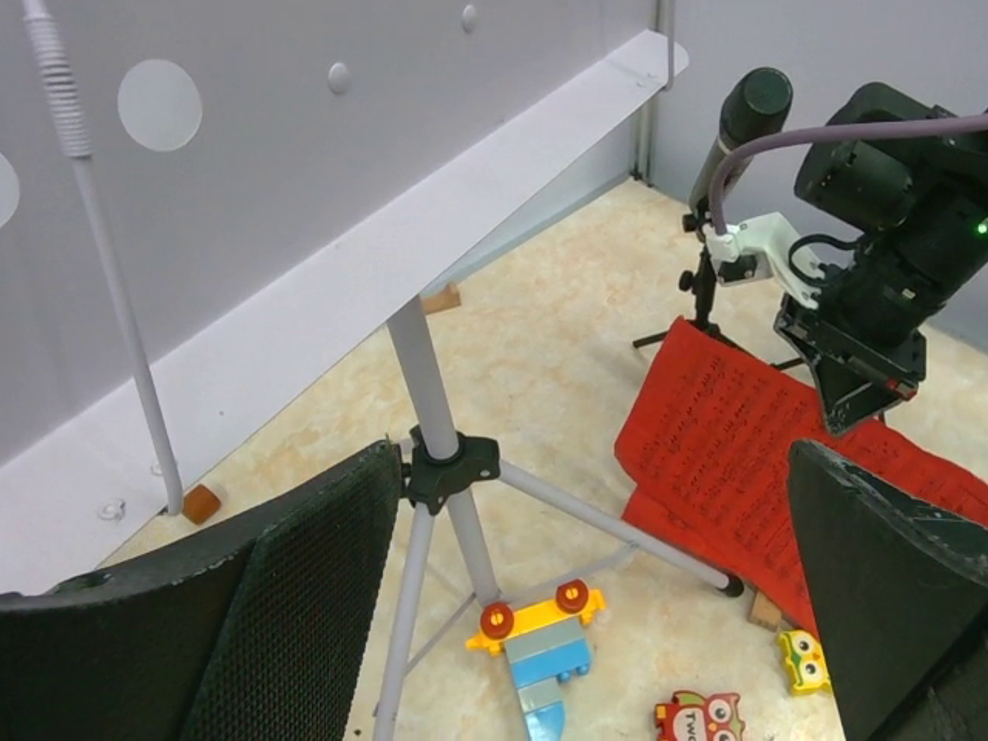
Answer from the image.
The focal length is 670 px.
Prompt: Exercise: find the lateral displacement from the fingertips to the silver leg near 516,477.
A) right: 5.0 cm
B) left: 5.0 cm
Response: B

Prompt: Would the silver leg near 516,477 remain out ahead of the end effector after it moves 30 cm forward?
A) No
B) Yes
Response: A

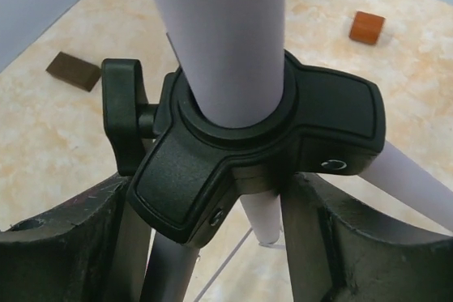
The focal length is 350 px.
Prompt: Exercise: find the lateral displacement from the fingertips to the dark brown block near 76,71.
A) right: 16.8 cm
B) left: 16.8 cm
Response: B

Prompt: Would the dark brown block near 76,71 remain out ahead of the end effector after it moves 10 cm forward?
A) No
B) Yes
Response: B

